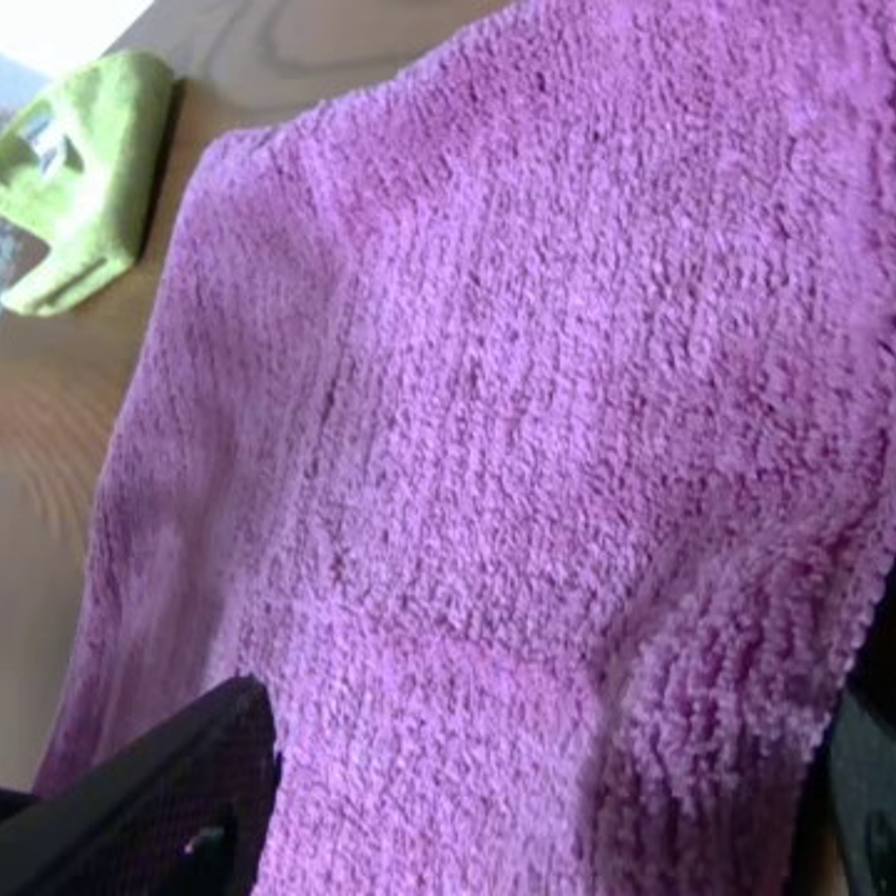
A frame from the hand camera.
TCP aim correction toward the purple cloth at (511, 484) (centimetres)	0.6 left / 0.2 up
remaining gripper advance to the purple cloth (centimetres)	6.1
